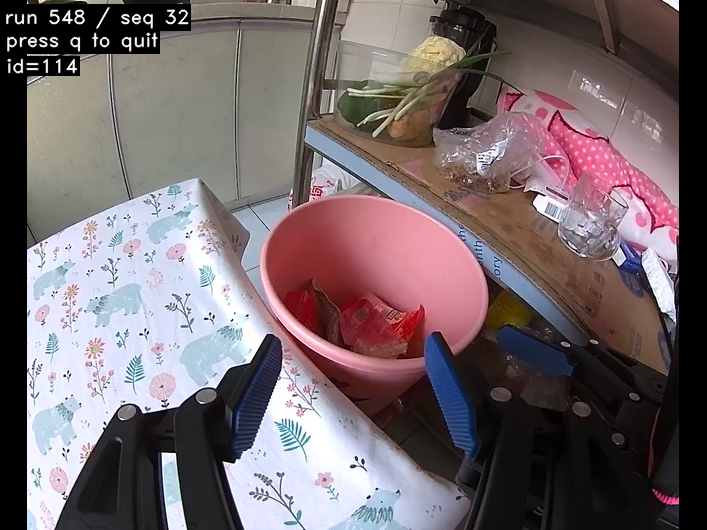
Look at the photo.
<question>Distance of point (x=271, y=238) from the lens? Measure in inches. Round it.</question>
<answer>about 11 inches</answer>
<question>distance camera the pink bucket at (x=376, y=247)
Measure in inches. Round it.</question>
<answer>about 16 inches</answer>
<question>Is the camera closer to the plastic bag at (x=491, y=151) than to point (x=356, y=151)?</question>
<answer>yes</answer>
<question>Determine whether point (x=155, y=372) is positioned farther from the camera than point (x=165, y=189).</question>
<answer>no</answer>
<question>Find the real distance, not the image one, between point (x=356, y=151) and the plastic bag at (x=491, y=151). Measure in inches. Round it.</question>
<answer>about 8 inches</answer>
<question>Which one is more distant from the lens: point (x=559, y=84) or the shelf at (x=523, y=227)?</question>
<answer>point (x=559, y=84)</answer>
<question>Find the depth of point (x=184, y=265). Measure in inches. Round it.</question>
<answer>about 10 inches</answer>
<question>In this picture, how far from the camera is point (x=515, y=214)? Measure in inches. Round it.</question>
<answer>about 13 inches</answer>
